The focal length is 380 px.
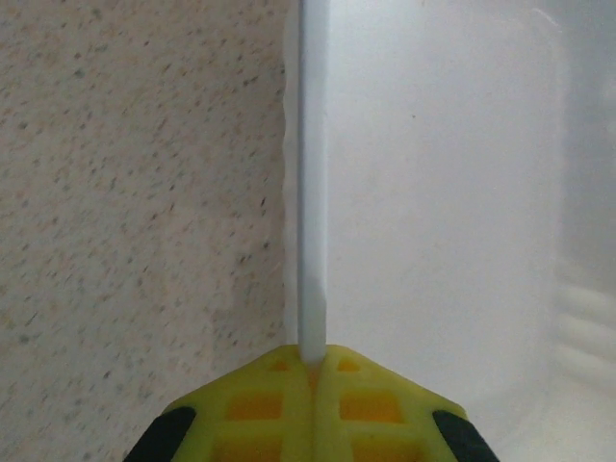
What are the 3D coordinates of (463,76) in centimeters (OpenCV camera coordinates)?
(9.1, -9.0, 21.8)

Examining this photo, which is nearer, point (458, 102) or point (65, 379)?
point (65, 379)

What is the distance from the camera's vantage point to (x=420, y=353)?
20.7cm

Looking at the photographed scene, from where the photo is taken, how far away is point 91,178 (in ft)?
0.65

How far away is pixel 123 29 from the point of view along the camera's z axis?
0.20 meters

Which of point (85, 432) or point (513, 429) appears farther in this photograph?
point (513, 429)

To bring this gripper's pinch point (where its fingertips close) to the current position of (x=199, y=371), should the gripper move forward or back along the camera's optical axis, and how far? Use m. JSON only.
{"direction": "forward", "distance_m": 0.102}

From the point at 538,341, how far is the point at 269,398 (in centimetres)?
21.0

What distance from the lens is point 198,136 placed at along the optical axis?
0.673ft

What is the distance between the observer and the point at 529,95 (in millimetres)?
225

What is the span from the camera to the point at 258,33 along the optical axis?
8.43 inches

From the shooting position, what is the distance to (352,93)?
0.678 feet

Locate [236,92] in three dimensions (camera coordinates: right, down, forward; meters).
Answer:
(-0.040, -0.077, 0.209)

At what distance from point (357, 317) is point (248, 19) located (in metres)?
0.18

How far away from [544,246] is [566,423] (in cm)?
10.2

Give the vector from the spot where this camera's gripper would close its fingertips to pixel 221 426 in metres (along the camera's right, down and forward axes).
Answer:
(-0.015, -0.004, -0.035)

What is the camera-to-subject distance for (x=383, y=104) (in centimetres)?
20.9

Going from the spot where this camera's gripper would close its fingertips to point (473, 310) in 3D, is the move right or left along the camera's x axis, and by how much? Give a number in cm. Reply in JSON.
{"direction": "right", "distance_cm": 9.3}

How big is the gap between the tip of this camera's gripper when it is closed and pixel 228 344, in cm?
11.6

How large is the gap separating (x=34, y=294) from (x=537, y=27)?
324 millimetres

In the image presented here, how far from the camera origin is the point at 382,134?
8.20 inches

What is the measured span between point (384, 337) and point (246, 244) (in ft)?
0.30

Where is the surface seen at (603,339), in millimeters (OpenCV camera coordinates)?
(176, 65, 221)

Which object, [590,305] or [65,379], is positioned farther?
[590,305]

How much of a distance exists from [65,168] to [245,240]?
0.10 m
